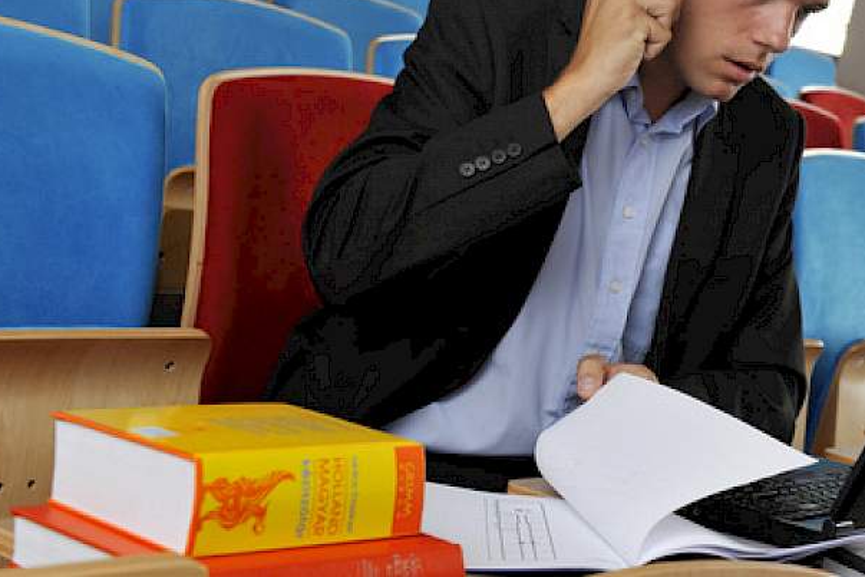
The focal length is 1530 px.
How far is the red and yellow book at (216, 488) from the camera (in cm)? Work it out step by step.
Edges: (51, 486), (425, 474)
Real size ≈ 28.5 cm
Size in the image = sqrt((425 - 51)^2 + (486 - 474)^2) = 374 px
Depth = focal length * real size / size in the image = 1530 * 28.5 / 374 = 116.6 cm
